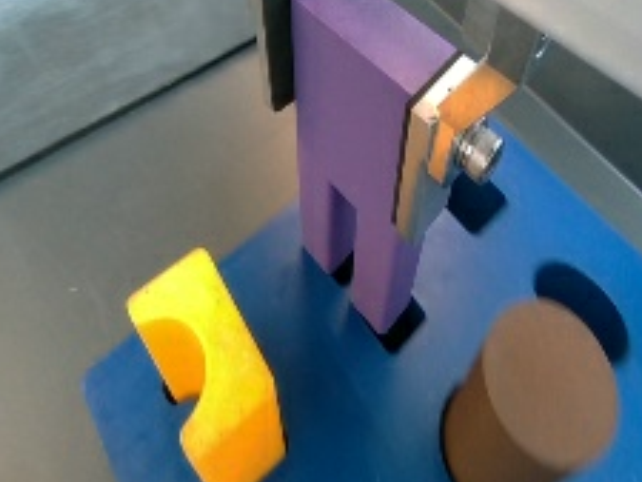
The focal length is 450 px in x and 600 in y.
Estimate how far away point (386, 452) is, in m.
0.17
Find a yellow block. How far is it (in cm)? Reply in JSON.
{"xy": [189, 320], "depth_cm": 14.0}
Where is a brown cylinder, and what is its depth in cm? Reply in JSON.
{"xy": [537, 403], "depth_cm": 13.0}
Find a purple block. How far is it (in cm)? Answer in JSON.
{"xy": [360, 61], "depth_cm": 12.0}
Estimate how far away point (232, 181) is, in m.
0.29
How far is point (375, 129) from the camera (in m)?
0.13
